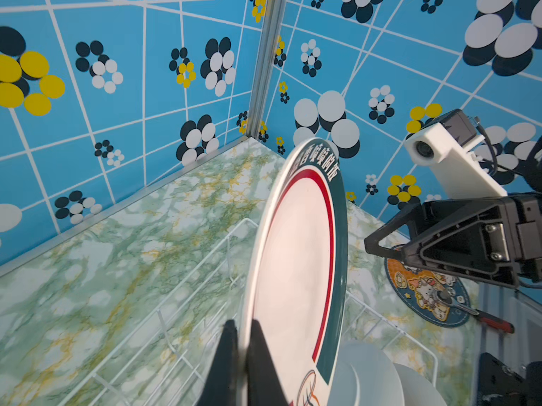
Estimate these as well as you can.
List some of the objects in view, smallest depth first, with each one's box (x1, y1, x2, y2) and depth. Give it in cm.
1. white wire dish rack: [341, 291, 438, 386], 45.4 cm
2. red-handled utensil: [437, 291, 514, 334], 47.7 cm
3. round patterned mat: [385, 258, 471, 328], 51.8 cm

